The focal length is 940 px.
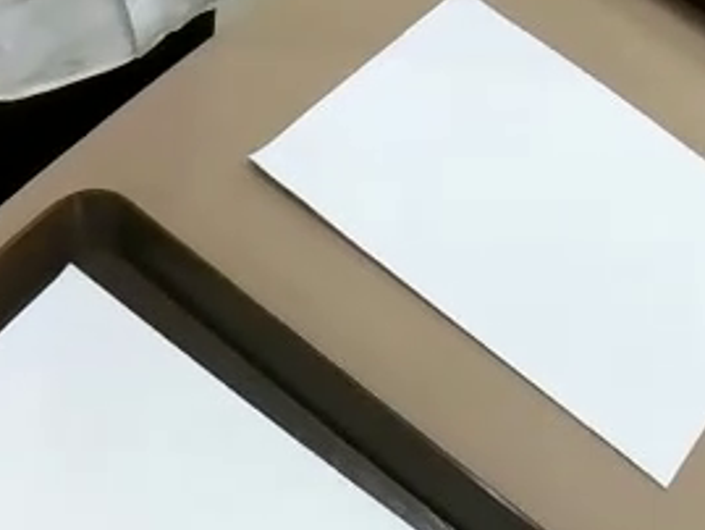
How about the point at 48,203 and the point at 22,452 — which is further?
the point at 48,203

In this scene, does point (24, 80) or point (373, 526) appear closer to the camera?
point (373, 526)

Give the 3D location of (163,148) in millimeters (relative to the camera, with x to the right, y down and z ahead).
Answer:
(-111, -70, 547)

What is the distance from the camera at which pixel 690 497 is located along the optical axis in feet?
1.56

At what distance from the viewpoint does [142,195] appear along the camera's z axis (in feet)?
1.73

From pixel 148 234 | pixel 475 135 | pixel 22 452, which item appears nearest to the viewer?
pixel 22 452

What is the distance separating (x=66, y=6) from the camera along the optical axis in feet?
2.05

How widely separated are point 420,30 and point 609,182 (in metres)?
0.16

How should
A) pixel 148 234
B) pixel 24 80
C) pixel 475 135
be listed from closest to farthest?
pixel 148 234 < pixel 475 135 < pixel 24 80

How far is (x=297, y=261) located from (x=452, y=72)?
0.18 m

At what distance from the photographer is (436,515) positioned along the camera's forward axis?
45.0 centimetres

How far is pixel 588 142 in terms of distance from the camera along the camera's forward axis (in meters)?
0.59

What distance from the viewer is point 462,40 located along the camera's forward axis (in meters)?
0.62

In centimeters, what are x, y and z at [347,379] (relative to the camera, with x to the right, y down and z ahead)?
(-0.3, 5.6, 46.3)

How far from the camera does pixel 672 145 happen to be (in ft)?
1.98

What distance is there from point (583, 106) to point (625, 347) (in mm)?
176

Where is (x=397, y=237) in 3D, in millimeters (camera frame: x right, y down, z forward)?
(25, -16, 533)

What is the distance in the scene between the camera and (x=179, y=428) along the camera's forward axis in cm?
45.7

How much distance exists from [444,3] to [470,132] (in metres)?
0.12

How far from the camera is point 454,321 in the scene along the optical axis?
0.51 m

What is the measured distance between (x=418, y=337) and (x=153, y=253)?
0.486 ft

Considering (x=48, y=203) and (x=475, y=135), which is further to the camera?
(x=475, y=135)

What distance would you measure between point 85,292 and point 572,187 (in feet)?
0.97
